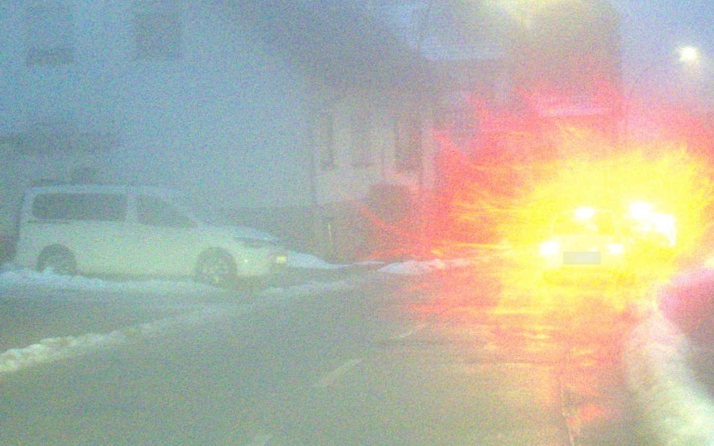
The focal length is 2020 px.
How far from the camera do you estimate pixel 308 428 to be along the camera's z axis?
1423 centimetres

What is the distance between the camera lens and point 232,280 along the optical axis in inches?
1367

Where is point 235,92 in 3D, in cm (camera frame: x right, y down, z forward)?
(-282, -301, 4701)

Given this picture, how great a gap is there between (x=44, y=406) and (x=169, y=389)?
4.67 ft

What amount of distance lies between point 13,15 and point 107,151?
6.80m

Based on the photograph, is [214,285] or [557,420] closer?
[557,420]

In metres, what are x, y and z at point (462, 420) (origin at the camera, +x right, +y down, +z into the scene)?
(0.74, 1.38, 14.13)

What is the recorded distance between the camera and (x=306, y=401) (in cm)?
1588

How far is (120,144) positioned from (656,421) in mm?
31340

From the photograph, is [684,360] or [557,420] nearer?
[557,420]

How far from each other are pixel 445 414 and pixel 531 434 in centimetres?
125

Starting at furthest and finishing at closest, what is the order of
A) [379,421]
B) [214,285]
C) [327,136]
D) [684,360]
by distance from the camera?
[327,136] > [214,285] > [684,360] > [379,421]

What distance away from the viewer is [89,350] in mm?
20379

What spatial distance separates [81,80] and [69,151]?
7.66m

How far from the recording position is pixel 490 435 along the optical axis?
13.6 m

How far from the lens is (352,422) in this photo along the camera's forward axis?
551 inches

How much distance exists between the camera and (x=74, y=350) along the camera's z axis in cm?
2010

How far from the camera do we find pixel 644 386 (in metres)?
16.5

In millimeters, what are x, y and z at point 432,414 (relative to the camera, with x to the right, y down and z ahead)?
(550, 1394, 14795)

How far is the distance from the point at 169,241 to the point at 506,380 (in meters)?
18.2

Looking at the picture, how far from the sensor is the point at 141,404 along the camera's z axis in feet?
51.4

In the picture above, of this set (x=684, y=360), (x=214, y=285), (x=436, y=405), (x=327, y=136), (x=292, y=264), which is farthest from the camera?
(x=327, y=136)

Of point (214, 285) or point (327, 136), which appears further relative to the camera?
point (327, 136)
